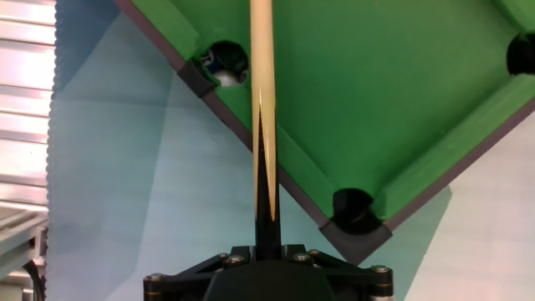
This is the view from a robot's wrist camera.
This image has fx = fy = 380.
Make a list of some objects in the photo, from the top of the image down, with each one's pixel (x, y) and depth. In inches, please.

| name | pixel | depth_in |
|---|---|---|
| billiard ball | [210, 59] | 11.8 |
| billiard ball | [226, 78] | 11.9 |
| green mini pool table | [382, 104] | 11.3 |

